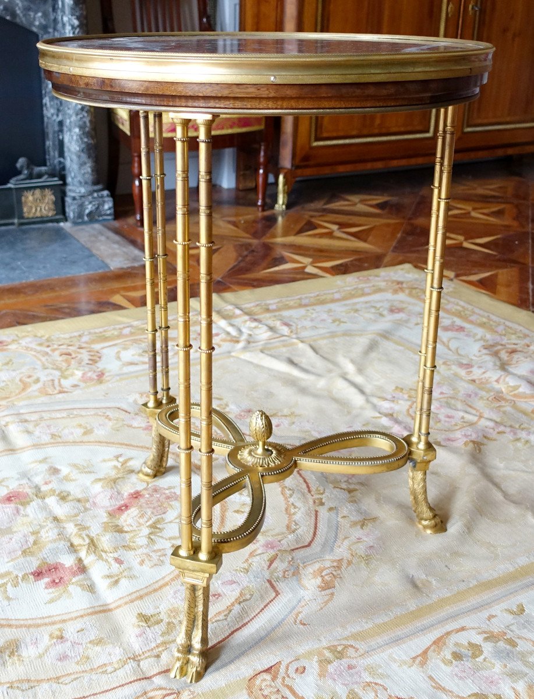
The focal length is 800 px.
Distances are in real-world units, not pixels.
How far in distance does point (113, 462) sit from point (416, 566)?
1.92 feet

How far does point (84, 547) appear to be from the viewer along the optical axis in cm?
123

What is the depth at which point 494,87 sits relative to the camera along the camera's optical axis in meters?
3.71

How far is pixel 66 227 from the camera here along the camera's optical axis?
303 centimetres

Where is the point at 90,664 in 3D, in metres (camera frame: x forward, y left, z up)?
(1.00, 0.22, -0.40)

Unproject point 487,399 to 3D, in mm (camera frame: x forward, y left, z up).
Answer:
(1750, -484, -109)

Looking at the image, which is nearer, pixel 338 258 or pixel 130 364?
pixel 130 364

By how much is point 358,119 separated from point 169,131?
0.92 metres

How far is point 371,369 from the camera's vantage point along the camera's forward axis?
189 centimetres

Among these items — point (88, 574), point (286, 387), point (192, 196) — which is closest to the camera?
point (88, 574)

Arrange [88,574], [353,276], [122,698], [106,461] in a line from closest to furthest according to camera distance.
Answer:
[122,698] < [88,574] < [106,461] < [353,276]

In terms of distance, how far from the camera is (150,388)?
136 cm

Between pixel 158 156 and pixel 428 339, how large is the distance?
19.6 inches

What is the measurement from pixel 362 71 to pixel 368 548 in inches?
29.0

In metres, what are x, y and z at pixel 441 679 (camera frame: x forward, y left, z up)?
(0.99, -0.22, -0.41)

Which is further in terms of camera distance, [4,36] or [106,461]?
[4,36]

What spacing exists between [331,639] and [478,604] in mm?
225

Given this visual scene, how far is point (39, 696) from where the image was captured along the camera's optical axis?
0.95 metres

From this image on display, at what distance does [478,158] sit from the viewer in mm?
4148

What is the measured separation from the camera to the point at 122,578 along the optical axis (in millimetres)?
1163

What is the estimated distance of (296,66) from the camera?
2.58ft

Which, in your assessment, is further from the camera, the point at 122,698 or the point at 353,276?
the point at 353,276

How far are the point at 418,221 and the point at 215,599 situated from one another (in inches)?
91.1
